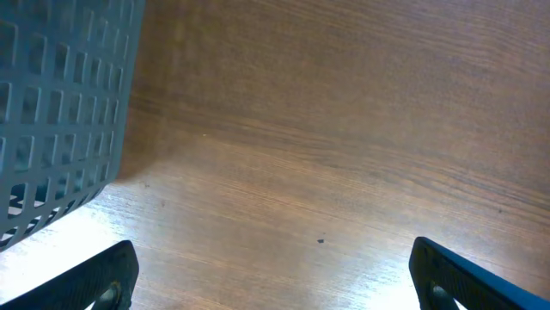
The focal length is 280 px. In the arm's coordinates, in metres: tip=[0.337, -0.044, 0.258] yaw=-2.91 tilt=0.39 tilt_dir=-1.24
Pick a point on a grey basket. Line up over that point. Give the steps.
Grey basket: at (51, 113)
Where the gripper would land: (283, 168)
Gap right in the image ~ -0.185 m
Gap up in the image ~ 0.058 m
Image right, in the arm's axes = (cos(yaw), sin(yaw)) = (cos(-2.91), sin(-2.91)) = (-0.973, -0.230)
Image up, in the arm's axes = (-sin(yaw), cos(yaw)) = (0.230, -0.973)
Move = gap right * image right + gap up * image up = -0.185 * (-0.973, -0.230) + 0.058 * (0.230, -0.973) = (0.193, -0.014) m
Goal = tip + move = (0.337, -0.044) + (0.193, -0.014) = (0.530, -0.058) m
Distance to move = sqrt(0.193**2 + (-0.014)**2) = 0.194 m
Already lined up (within 0.02 m)? 0.194 >= 0.02, so no
